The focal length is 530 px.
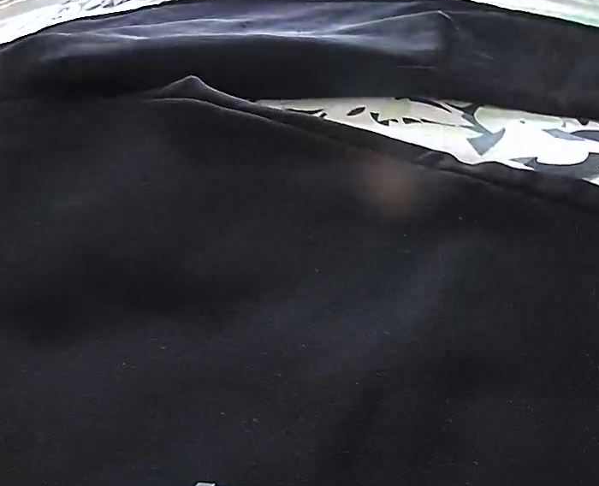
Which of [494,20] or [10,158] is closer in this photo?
[10,158]

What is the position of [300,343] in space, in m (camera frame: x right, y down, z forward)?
(0.000, 0.028, 0.149)

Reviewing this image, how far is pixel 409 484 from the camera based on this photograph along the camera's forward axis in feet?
0.37

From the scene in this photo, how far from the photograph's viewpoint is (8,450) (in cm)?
13.7

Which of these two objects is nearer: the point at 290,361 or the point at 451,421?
the point at 451,421

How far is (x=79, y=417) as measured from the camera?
5.58 inches

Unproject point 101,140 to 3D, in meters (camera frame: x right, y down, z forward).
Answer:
(-0.095, -0.051, 0.236)

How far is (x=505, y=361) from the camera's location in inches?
5.31

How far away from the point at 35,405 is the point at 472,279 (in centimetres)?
14.4

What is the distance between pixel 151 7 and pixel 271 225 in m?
0.35

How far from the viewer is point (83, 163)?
0.23m

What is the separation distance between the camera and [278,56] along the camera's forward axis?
27.2 centimetres

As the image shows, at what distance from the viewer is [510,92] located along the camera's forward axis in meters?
0.26

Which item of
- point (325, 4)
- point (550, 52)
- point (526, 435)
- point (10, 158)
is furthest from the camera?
point (325, 4)

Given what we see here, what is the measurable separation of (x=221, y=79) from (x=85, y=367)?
173 mm

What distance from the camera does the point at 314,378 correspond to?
0.460ft

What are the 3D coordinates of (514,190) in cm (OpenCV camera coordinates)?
(7.8, -2.1, 18.4)

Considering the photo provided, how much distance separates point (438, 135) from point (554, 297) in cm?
10.4

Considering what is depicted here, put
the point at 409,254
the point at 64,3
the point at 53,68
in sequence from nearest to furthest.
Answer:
the point at 409,254, the point at 53,68, the point at 64,3

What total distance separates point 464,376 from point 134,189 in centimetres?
14.6

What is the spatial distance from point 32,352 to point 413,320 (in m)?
0.13

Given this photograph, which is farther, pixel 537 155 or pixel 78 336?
pixel 537 155

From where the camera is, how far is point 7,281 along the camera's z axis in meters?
0.18
